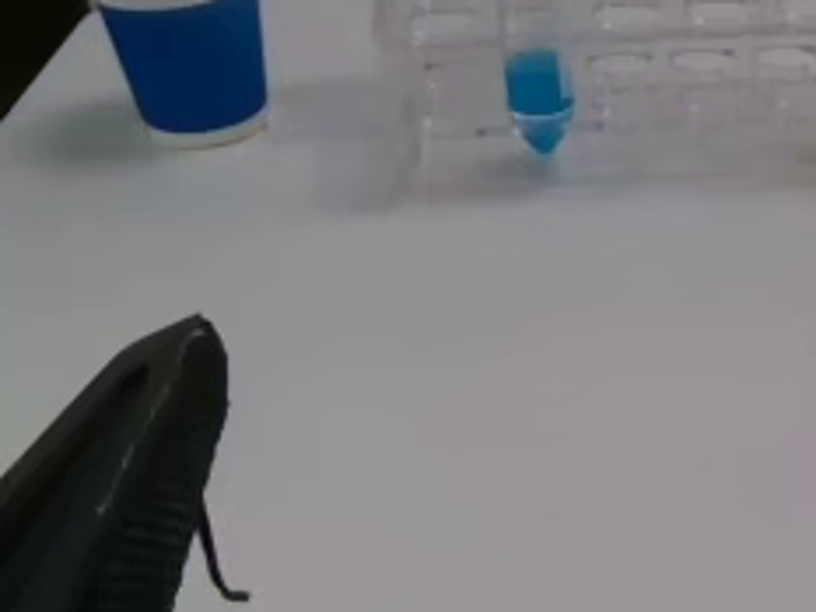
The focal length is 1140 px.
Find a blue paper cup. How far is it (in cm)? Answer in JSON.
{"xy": [169, 36], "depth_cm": 47.8}
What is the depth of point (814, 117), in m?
0.468
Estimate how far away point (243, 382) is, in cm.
38.7
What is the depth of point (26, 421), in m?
0.376
